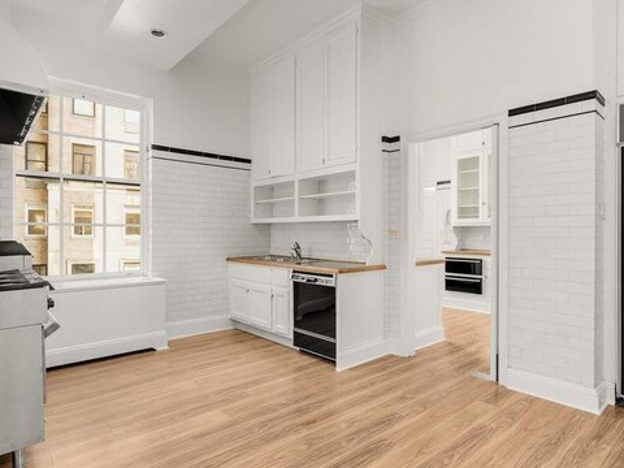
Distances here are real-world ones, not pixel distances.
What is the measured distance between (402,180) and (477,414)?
7.01 ft

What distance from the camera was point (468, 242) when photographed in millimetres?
6533

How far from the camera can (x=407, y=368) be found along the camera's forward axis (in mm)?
3600

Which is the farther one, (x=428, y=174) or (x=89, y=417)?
(x=428, y=174)

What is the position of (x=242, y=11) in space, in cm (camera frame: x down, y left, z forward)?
(-217, 67, 390)

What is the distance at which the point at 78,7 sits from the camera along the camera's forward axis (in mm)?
3750

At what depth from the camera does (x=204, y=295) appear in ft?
16.2

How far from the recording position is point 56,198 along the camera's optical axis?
413 centimetres

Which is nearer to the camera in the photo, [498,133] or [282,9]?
[498,133]

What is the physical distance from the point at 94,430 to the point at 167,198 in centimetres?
266

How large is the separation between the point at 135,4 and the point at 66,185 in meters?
1.96

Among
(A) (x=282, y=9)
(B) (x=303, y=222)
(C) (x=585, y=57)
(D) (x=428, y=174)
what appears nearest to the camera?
(C) (x=585, y=57)

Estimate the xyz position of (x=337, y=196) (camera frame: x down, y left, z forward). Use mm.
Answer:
(-433, -301, 4662)

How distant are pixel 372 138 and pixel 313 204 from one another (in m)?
1.21

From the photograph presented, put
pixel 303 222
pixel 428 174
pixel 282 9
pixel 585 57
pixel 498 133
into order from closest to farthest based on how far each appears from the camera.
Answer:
pixel 585 57 < pixel 498 133 < pixel 282 9 < pixel 303 222 < pixel 428 174

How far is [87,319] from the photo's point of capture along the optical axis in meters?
3.87

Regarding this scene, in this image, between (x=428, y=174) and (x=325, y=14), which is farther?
(x=428, y=174)

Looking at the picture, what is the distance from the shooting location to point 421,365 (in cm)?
366

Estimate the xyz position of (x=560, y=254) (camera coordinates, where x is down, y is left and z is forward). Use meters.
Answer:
(0.14, -1.80, 2.83)

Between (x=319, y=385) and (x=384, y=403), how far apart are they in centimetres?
58

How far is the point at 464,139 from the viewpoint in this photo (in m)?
6.29

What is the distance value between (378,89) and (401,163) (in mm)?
777

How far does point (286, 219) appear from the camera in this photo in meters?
4.71
